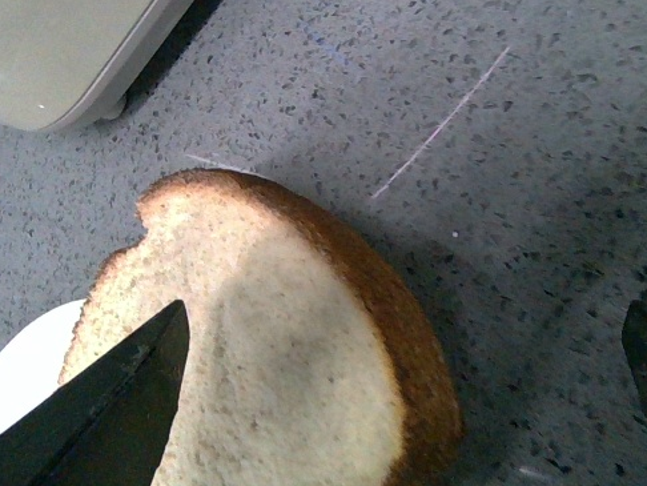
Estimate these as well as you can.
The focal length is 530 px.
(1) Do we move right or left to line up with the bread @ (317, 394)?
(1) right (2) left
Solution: 2
